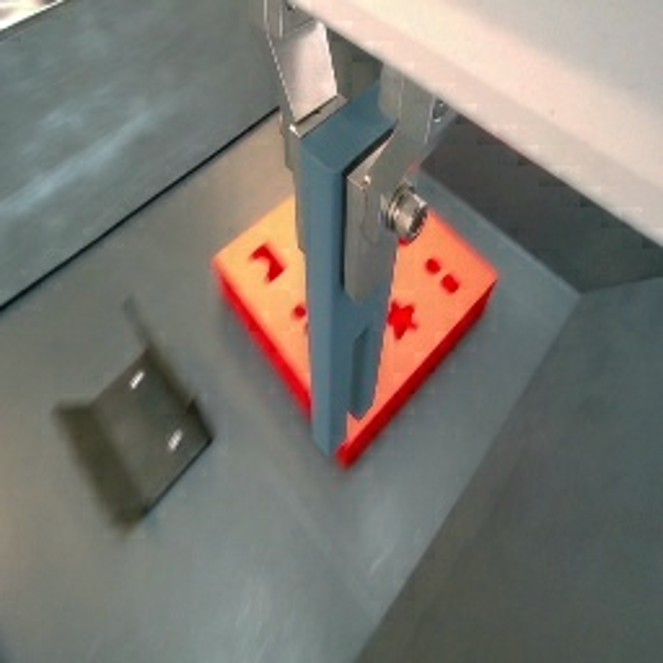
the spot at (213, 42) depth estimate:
24 in.
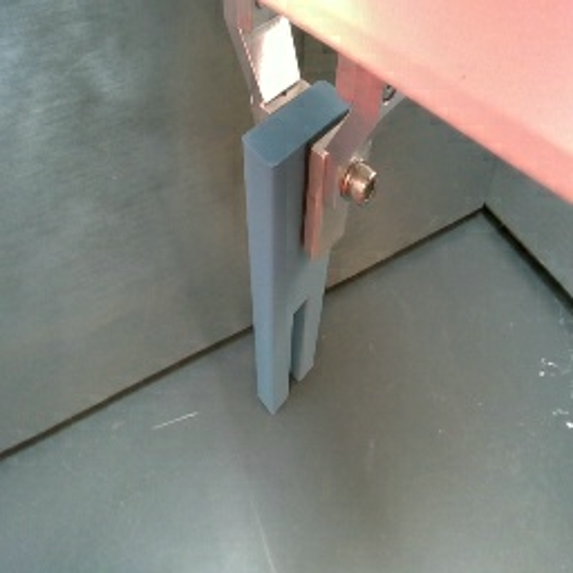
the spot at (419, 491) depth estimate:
8 in.
